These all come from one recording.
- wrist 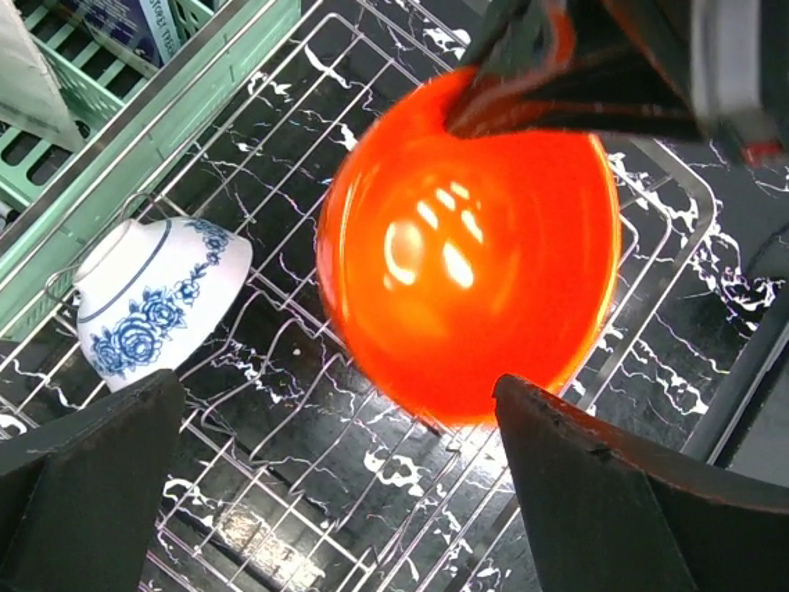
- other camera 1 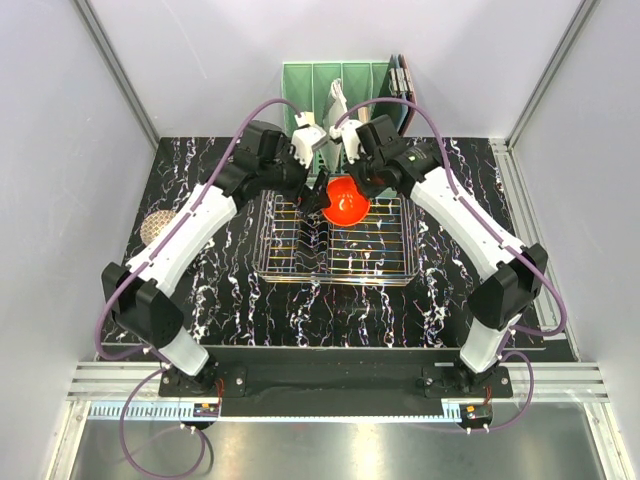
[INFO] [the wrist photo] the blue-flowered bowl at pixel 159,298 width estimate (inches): 3.9
